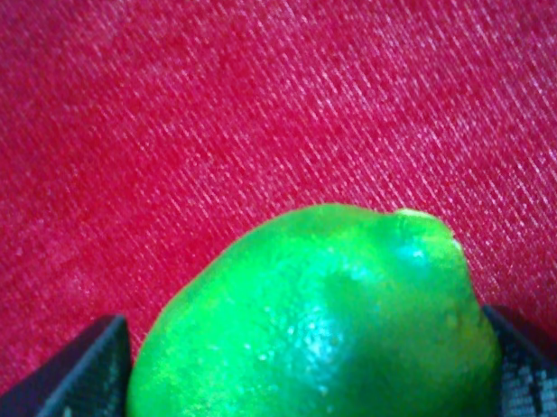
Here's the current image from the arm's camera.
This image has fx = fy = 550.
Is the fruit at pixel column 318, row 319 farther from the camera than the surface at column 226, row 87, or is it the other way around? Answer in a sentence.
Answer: The surface at column 226, row 87 is deeper.
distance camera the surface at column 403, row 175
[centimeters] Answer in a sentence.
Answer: It's roughly 13.5 centimetres from the lens.
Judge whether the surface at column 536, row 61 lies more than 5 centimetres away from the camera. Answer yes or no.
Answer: yes
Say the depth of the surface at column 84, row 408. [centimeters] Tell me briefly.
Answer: About 7.8 centimetres.
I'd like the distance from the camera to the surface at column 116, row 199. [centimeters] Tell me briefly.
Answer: 14.6 centimetres, roughly.
